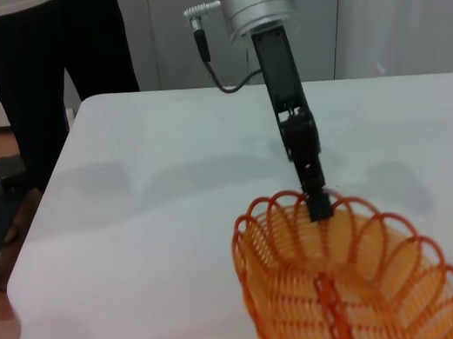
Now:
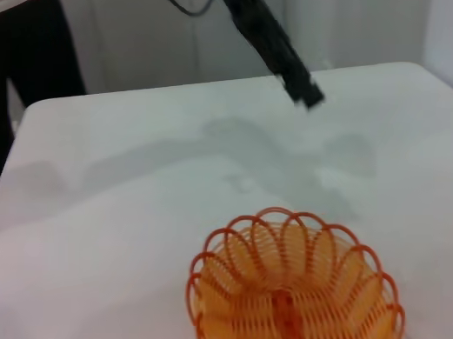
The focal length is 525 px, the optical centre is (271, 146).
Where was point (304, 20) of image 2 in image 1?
[355, 21]
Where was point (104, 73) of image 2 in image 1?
[153, 66]
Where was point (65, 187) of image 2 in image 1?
[112, 185]
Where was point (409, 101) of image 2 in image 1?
out of view
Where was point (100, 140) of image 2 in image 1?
[148, 138]
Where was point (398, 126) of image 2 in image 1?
out of view
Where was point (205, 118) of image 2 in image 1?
[252, 121]
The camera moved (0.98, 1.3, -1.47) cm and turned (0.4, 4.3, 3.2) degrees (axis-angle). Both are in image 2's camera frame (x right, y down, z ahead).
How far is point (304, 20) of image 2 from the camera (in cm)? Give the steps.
Same point in image 1: (355, 21)
Lens distortion: small
With the camera's turn undone = (355, 21) rotated by (-0.4, -4.3, -3.2) degrees = (308, 23)
Shift in x = 308 - 304 = 4 px, too small to triangulate
Depth ≈ 157.3 cm
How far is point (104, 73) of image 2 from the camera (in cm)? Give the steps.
Same point in image 1: (153, 66)
Lens distortion: small
With the camera's turn undone = (153, 66) rotated by (-0.4, -4.3, -3.2) degrees = (107, 76)
Shift in x = 107 - 104 = 3 px, too small to triangulate
Depth ≈ 175.9 cm
